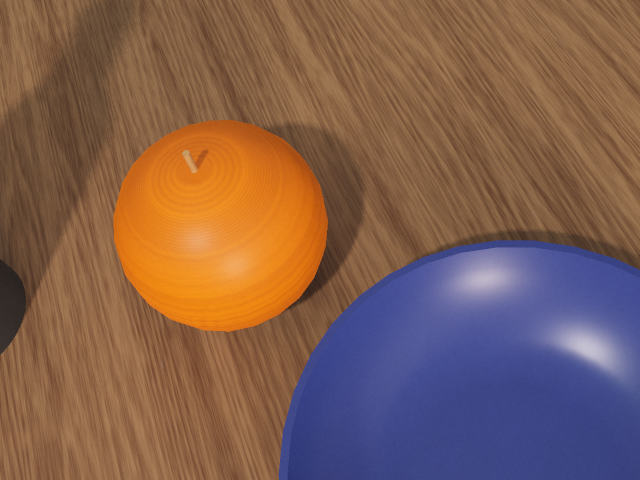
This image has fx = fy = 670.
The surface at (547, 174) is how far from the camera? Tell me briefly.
Its depth is about 306 mm.
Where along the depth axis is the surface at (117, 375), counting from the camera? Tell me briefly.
It's 285 mm away.
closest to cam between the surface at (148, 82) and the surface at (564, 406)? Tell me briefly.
Closer: the surface at (564, 406)
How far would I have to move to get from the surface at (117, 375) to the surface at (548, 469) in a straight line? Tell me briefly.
~176 mm
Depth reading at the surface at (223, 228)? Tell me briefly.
Around 229 mm.
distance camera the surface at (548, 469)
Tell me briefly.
Roughly 241 mm from the viewpoint.
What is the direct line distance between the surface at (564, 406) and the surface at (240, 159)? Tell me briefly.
Straight line: 151 mm.
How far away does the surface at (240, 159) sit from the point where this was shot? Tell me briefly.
It's roughly 238 mm from the lens.
